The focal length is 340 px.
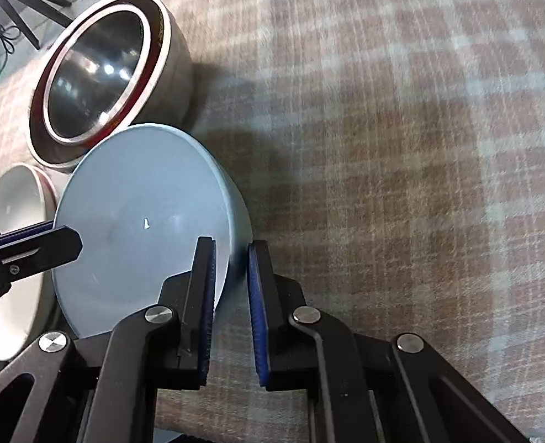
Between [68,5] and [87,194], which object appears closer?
[87,194]

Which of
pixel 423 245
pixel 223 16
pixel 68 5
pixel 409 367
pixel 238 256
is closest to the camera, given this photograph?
pixel 409 367

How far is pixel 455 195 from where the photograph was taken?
7.03 inches

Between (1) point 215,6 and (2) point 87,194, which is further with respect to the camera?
(1) point 215,6

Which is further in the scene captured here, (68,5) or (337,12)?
(68,5)

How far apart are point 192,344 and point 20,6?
70.8 centimetres

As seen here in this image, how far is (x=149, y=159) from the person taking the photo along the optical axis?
0.151m

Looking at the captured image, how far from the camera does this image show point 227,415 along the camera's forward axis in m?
0.202

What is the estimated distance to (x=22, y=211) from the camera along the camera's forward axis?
0.891 ft

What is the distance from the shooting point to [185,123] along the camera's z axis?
245 millimetres

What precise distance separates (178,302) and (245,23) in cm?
23.9

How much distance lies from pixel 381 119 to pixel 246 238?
0.126 m

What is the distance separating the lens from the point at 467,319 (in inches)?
6.59

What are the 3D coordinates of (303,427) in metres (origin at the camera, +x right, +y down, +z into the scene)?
(0.024, 0.131, 0.186)

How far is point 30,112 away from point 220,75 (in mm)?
160

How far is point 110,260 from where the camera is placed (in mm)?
164

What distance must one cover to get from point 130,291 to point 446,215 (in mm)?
177

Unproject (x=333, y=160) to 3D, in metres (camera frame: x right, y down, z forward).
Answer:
(0.038, -0.037, 0.206)

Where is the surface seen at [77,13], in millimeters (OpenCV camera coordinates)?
(-315, -333, 411)

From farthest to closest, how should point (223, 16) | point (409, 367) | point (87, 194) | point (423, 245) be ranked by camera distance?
point (223, 16) → point (423, 245) → point (87, 194) → point (409, 367)

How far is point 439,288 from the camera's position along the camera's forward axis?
17.6cm

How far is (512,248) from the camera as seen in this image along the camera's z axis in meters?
0.163
